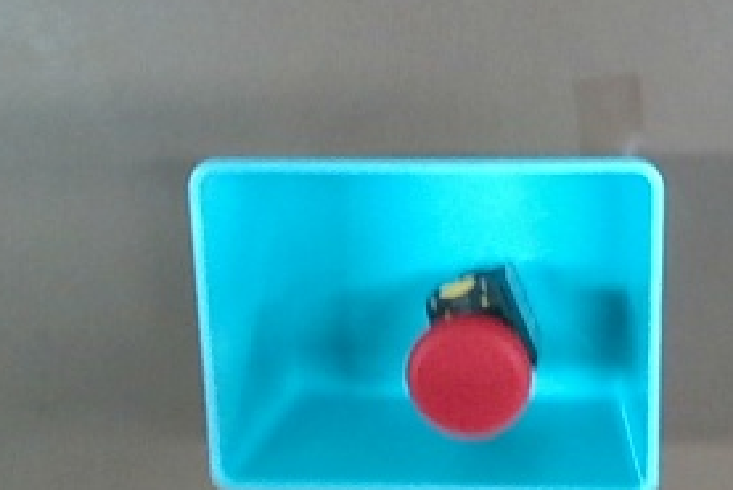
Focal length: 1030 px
the red button breadth: 37 mm.
